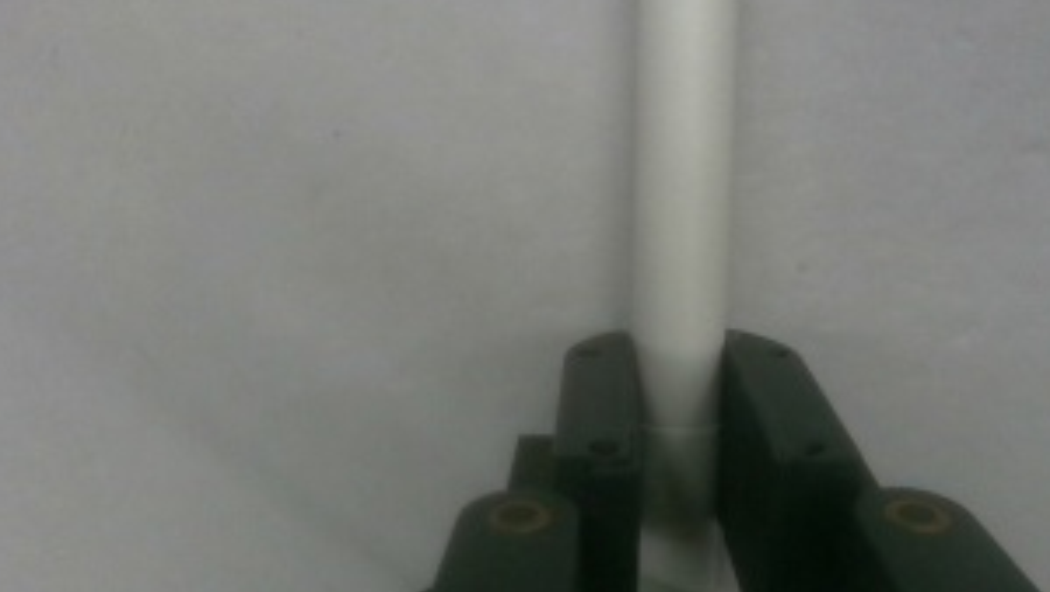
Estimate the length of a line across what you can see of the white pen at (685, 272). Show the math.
True size ≈ 1.0 cm
Edges: (634, 271), (725, 273)
Size in the image = sqrt((725 - 634)^2 + (273 - 271)^2) = 91 px
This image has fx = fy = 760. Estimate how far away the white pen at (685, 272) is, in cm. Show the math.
Distance from the camera = focal length * true size / size in the image = 760 * 1.0 / 91 = 8.4 cm
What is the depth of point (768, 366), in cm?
8.3
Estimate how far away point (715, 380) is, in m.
0.087
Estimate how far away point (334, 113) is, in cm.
10.8
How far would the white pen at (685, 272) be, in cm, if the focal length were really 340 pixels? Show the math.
Distance from the camera = focal length * true size / size in the image = 340 * 1.0 / 91 = 3.7 cm
